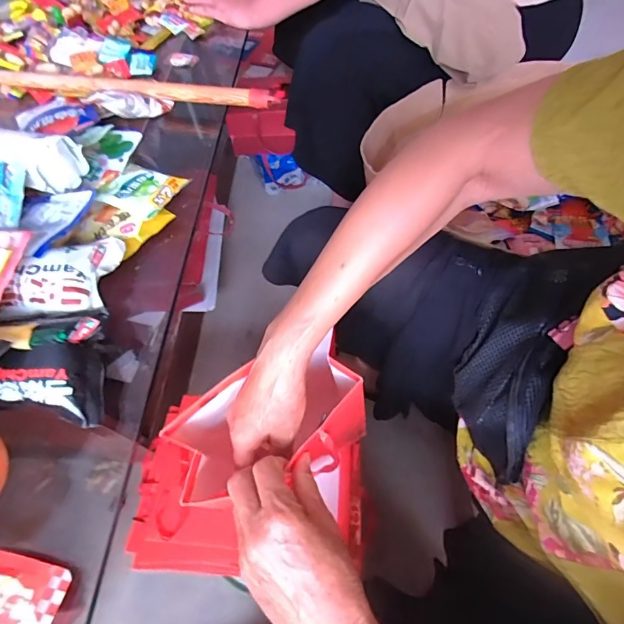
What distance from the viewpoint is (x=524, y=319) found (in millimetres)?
415

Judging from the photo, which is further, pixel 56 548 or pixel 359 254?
pixel 56 548

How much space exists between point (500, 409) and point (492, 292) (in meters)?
0.119

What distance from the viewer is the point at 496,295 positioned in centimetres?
44.3

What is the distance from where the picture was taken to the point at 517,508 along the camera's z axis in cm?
41.3

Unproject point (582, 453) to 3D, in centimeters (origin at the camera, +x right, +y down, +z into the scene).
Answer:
(18.8, 9.3, 30.5)

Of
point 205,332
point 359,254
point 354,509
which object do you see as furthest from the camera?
point 205,332

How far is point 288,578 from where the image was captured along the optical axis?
0.998 ft

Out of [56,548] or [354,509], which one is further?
[56,548]

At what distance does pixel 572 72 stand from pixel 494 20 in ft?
1.871

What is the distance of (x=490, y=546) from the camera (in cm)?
48.4

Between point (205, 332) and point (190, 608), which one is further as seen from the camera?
point (205, 332)

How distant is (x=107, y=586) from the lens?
0.768 m

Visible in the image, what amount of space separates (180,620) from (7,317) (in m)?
0.598

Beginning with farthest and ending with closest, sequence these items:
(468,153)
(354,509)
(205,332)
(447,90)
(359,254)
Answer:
(205,332), (447,90), (354,509), (359,254), (468,153)

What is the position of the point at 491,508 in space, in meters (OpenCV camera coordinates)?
(0.171, 0.180, 0.425)

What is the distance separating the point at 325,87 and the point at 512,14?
35.2cm

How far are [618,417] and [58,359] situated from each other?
431 millimetres

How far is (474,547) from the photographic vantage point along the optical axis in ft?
1.604

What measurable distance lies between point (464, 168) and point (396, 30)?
1.655 ft

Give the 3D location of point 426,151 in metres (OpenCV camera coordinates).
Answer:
(0.089, -0.128, 0.307)

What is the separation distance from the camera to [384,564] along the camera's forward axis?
764mm

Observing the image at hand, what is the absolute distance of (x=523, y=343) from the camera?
1.347 ft
